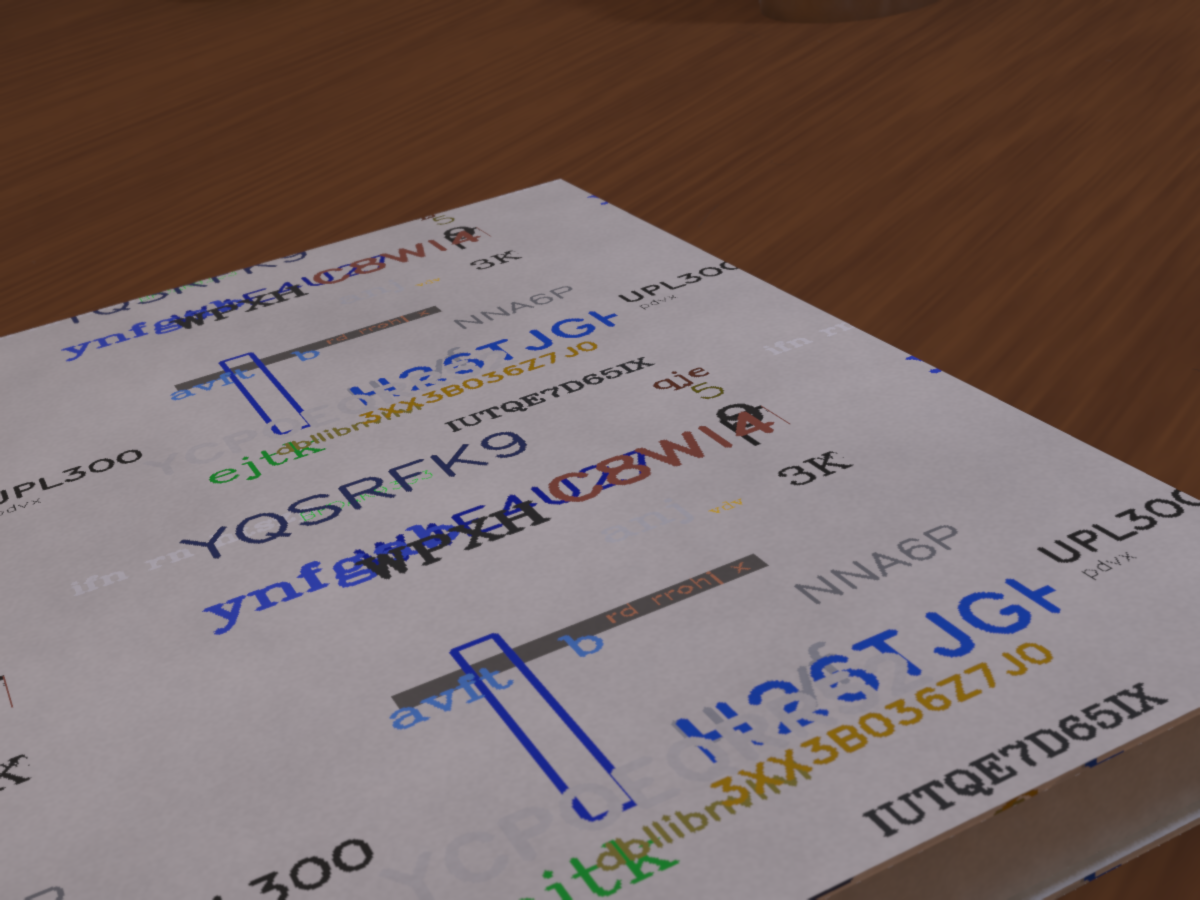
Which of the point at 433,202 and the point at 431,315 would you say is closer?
the point at 431,315

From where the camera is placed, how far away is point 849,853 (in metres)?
0.149

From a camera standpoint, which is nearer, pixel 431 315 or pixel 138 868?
pixel 138 868

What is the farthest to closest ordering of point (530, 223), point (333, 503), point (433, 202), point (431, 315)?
point (433, 202)
point (530, 223)
point (431, 315)
point (333, 503)

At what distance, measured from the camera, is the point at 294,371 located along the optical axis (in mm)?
272

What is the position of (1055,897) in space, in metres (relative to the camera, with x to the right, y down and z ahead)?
(0.047, 0.046, 0.162)

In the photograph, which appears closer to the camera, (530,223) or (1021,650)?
(1021,650)

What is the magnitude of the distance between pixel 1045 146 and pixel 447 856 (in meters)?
0.273

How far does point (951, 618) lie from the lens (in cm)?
18.1

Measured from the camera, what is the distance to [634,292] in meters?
0.283

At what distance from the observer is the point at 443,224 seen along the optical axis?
1.089 feet

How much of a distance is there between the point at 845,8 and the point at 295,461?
0.329 meters

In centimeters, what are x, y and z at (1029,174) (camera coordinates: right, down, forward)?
(9.8, -6.3, 35.8)

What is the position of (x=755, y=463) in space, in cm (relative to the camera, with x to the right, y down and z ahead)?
(2.2, 0.2, 22.0)

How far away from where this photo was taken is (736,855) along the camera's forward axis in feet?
0.495

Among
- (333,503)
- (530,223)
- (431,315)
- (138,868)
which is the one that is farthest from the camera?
(530,223)

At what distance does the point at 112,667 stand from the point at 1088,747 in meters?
0.116

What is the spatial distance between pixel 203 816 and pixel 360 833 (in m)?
0.019

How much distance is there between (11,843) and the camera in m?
0.167

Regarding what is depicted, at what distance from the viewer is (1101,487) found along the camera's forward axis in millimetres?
202

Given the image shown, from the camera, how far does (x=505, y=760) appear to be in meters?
0.169

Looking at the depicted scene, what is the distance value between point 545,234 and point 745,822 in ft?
0.601

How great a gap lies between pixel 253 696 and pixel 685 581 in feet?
0.177
